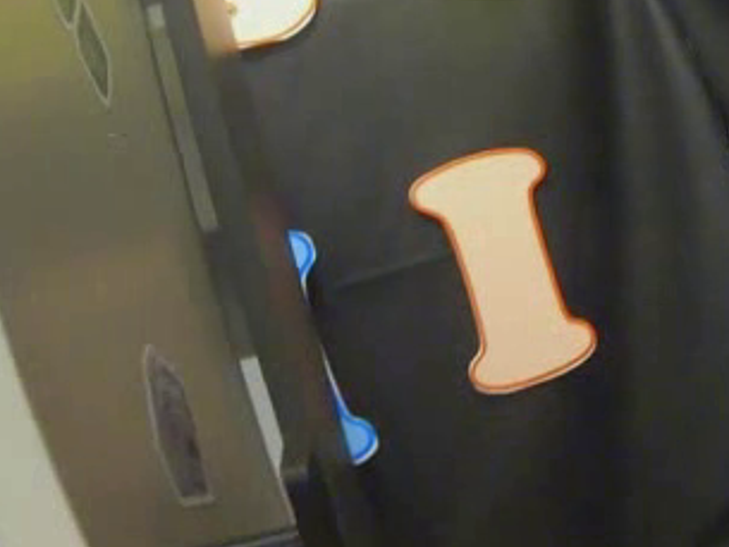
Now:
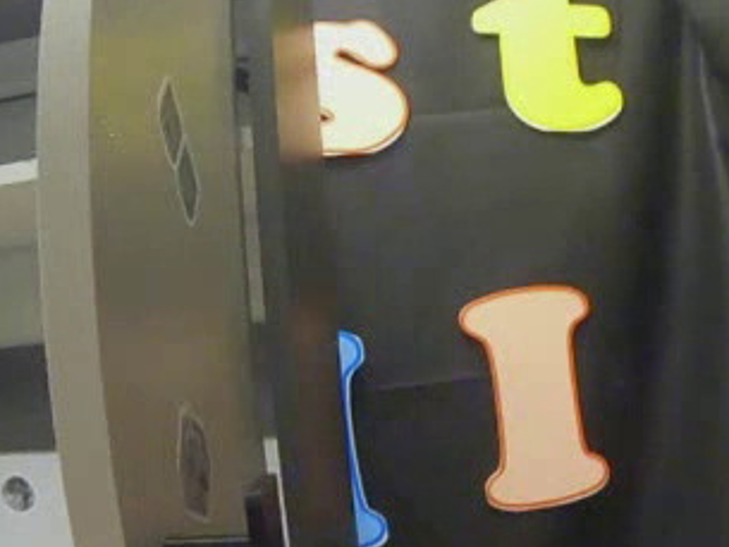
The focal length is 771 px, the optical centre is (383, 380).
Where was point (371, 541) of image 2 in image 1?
[362, 450]
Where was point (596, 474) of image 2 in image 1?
[582, 341]
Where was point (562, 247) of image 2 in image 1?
[505, 110]
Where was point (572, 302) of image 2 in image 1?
[526, 164]
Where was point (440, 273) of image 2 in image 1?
[380, 153]
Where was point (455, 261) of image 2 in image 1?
[393, 139]
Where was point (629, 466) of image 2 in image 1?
[615, 329]
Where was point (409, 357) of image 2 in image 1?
[364, 246]
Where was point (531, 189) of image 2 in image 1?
[462, 55]
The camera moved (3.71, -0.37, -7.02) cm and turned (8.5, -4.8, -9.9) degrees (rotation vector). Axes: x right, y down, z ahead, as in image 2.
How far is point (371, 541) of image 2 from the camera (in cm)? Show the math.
In image 1: (362, 450)
Lens distortion: too large to triangulate
Depth ≈ 90.0 cm
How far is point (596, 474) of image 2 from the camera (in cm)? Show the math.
In image 1: (582, 341)
Lens distortion: too large to triangulate
Depth ≈ 93.2 cm
